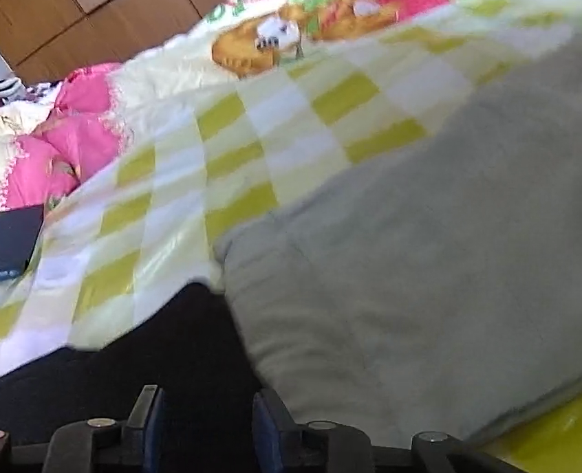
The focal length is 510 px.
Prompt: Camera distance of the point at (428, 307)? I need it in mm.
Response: I'd estimate 213 mm.

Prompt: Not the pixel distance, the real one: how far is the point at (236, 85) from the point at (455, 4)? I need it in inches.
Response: About 11.1 in, straight-line.

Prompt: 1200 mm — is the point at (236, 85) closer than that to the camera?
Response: yep

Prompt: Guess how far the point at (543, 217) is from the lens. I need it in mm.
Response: I'd estimate 217 mm.

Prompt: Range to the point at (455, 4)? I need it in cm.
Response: Approximately 54.8 cm.

